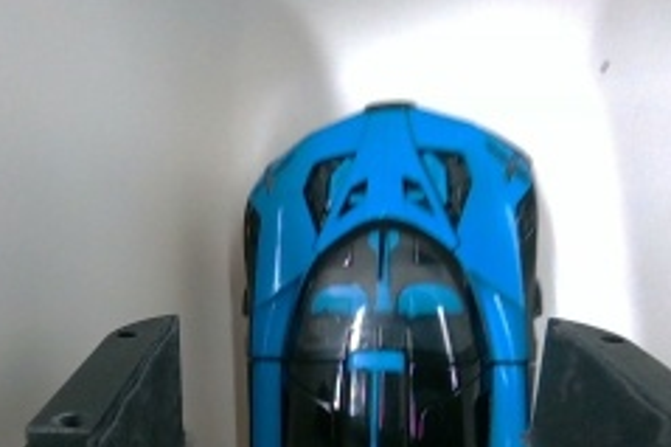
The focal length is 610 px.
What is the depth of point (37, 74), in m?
0.194
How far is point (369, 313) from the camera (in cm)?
13.3
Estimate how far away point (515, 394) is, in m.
0.127
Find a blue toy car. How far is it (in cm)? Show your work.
Location: (394, 305)
Endpoints: (251, 376), (526, 376)
Apparent size = 526 - 251 = 275 px
True size ~ 6.1 cm
Distance from the camera = focal length * true size / apparent size = 610 * 6.1 / 275 = 13.5 cm
